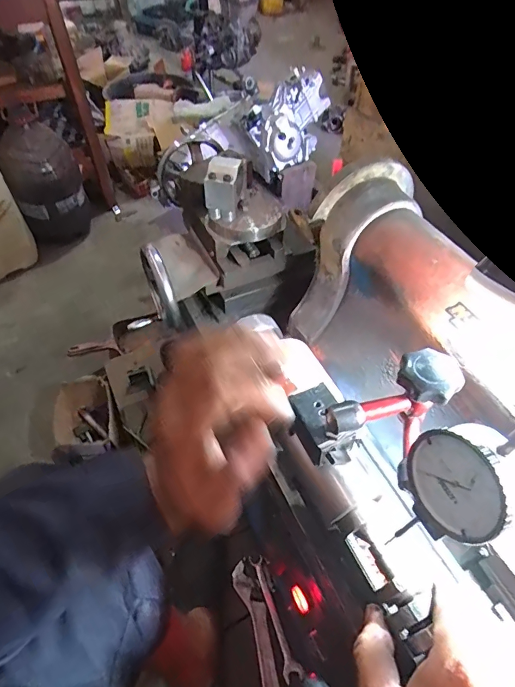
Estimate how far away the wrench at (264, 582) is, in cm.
73.5
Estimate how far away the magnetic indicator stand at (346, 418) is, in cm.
27.8
